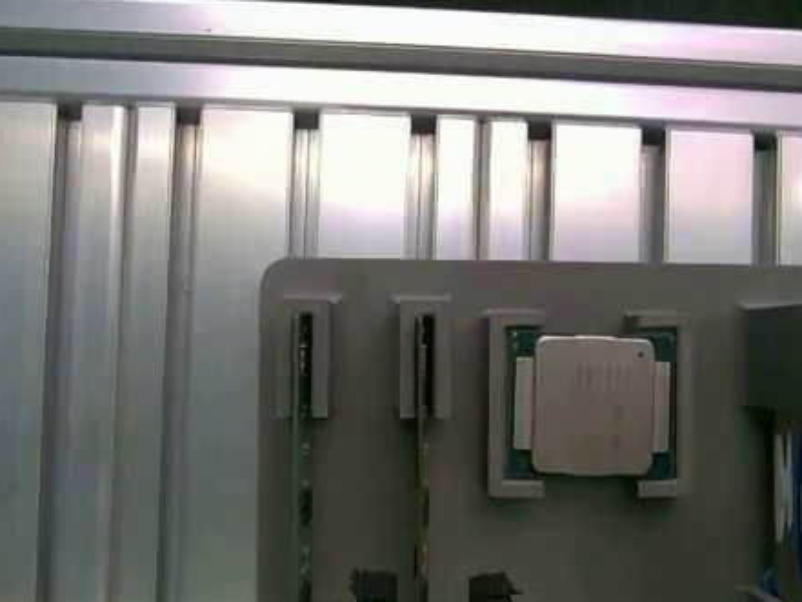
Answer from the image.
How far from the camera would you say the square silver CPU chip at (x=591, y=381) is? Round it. ~22 cm
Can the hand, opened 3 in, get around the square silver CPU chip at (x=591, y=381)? Yes
